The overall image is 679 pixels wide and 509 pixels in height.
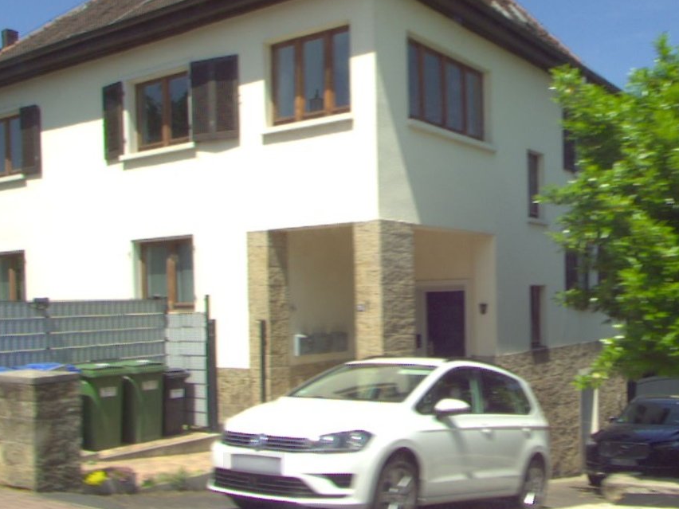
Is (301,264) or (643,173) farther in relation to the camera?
(301,264)

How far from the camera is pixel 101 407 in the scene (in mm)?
10427

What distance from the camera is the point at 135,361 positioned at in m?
11.3

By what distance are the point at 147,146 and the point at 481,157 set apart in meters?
7.66

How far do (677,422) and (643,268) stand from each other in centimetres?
732

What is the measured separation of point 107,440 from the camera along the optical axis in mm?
10465

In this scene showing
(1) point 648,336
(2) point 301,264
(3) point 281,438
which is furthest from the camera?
(2) point 301,264

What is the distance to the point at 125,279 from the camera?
14.7 m

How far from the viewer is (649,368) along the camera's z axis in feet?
28.0

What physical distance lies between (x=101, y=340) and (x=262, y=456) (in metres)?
5.72

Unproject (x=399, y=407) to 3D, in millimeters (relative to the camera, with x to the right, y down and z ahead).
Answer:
(531, 1278, 6707)

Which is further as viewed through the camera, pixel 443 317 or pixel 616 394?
pixel 616 394

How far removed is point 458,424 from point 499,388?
1.47 m

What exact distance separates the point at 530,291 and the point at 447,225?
323 centimetres

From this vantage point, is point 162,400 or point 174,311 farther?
point 174,311

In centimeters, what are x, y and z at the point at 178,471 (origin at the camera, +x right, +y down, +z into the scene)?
(-189, 248, 939)

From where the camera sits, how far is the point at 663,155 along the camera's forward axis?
28.5 ft

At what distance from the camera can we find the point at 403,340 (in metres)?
11.4

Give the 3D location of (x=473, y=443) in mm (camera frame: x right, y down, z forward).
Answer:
(1280, 1726, 7264)

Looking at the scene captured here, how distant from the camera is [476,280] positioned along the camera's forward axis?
14.1 metres

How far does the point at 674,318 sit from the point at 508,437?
91.4 inches

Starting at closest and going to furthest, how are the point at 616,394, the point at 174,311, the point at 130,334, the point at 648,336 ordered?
the point at 648,336 → the point at 130,334 → the point at 174,311 → the point at 616,394

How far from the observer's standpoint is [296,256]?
13.0m
